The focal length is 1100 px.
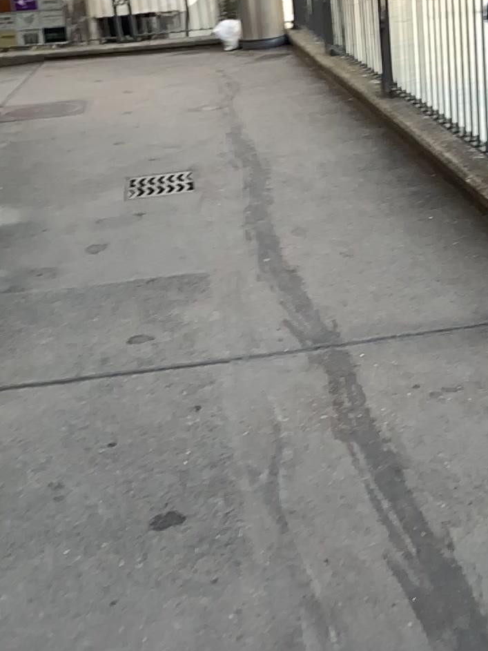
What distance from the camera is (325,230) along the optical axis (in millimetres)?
4753

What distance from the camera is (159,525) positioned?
8.77 feet

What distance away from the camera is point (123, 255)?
187 inches

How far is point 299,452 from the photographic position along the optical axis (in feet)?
9.66

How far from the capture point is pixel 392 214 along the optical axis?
16.0ft

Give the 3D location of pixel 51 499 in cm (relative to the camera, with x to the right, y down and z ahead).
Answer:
(-49, 44, 284)

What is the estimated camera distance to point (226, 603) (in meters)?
2.36

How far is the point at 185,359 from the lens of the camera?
3.63 metres

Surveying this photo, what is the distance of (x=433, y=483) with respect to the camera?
271cm

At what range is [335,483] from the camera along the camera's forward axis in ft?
9.09
